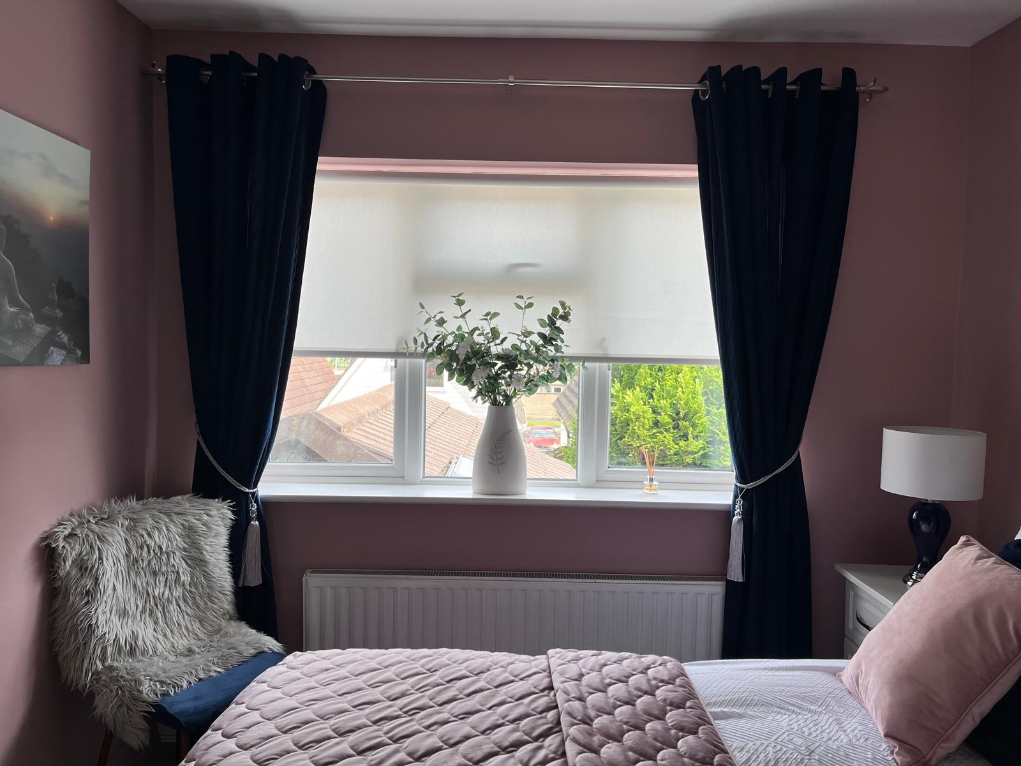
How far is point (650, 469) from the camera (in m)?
2.961
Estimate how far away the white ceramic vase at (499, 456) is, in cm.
274.6
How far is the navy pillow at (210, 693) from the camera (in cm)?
198.1
